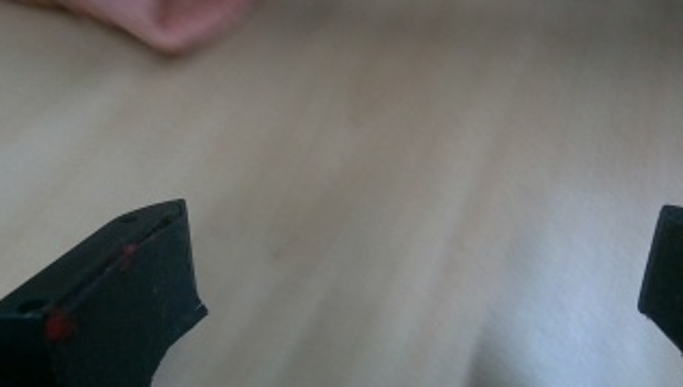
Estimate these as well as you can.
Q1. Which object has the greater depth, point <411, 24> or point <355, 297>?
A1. point <411, 24>

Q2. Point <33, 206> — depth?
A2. 0.158 m

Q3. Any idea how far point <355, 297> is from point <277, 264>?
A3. 0.026 m

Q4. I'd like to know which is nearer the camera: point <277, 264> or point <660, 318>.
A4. point <660, 318>

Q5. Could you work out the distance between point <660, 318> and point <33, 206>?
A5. 0.176 m

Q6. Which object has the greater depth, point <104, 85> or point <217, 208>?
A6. point <104, 85>

